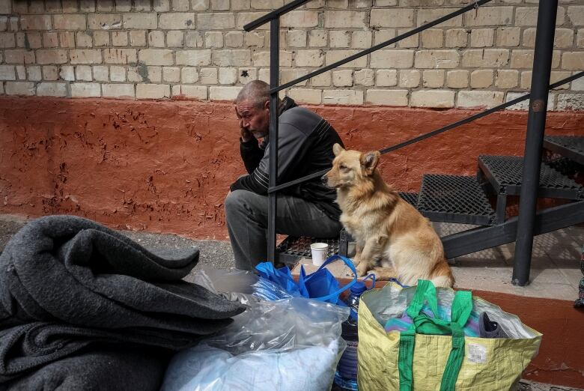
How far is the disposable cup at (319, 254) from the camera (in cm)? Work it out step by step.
Endpoints: (318, 242), (318, 266)
Real span ~ 15.1 cm
Span in pixels = 266 - 242 = 24 px
Focal length ~ 480 px
Distance = focal length * real span / span in pixels = 480 * 15.1 / 24 = 302.0 cm
